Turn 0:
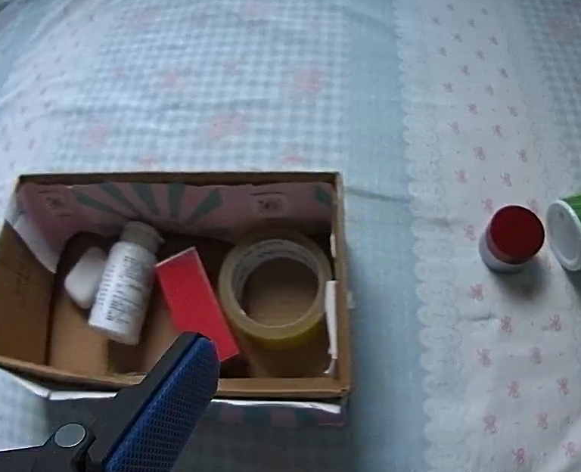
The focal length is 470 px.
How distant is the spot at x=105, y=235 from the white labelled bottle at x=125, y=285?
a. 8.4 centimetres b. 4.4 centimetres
a. 8.4 centimetres
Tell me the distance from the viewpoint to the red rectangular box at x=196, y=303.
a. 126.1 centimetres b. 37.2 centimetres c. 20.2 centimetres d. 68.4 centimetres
b. 37.2 centimetres
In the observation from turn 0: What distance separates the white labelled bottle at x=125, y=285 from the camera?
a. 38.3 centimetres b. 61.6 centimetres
a. 38.3 centimetres
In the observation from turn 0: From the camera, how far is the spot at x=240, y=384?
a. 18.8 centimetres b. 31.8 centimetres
b. 31.8 centimetres
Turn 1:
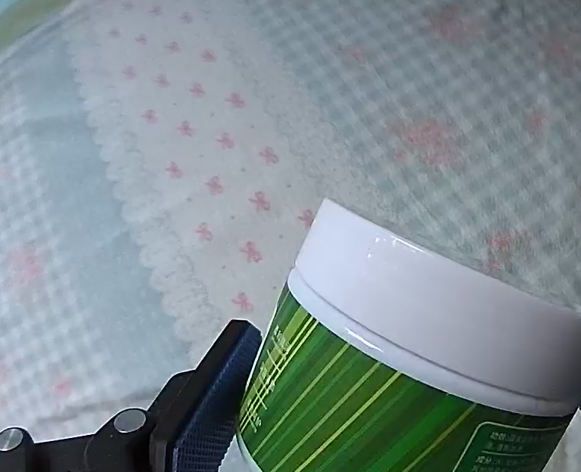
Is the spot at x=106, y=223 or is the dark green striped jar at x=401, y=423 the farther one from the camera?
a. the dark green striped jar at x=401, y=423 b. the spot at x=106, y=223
b. the spot at x=106, y=223
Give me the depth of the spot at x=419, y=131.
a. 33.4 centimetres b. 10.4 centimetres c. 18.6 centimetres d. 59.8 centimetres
a. 33.4 centimetres
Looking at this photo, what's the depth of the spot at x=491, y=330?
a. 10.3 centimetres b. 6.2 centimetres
b. 6.2 centimetres
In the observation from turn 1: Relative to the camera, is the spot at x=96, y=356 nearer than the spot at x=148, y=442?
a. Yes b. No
b. No
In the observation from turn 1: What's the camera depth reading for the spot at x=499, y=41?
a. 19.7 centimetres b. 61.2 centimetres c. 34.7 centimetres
c. 34.7 centimetres
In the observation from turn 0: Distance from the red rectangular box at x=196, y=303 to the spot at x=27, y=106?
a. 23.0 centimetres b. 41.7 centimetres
b. 41.7 centimetres
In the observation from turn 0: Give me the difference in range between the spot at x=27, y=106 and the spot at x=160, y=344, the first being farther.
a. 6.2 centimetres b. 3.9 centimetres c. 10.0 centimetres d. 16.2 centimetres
d. 16.2 centimetres
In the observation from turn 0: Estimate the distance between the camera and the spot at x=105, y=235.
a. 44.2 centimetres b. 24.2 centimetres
a. 44.2 centimetres
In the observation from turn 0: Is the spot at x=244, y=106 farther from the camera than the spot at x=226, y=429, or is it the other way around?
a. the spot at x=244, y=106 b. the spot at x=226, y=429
a. the spot at x=244, y=106
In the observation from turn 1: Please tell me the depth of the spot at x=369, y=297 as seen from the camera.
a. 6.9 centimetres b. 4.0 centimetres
a. 6.9 centimetres
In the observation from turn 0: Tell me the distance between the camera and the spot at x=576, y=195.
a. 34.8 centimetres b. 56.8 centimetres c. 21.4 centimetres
a. 34.8 centimetres
